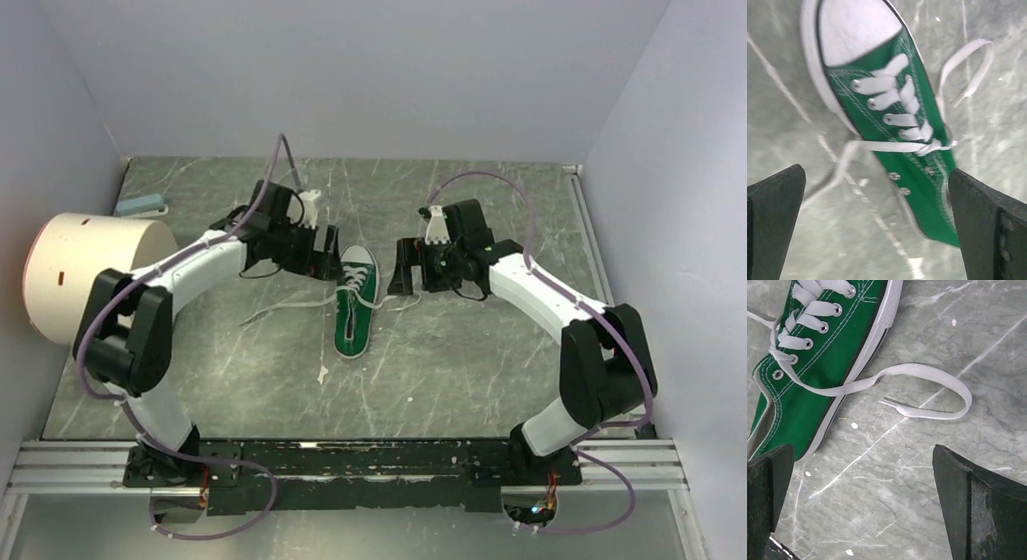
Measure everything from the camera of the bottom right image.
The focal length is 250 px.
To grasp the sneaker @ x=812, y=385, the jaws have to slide left.
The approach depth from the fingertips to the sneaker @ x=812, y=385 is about 8 cm.
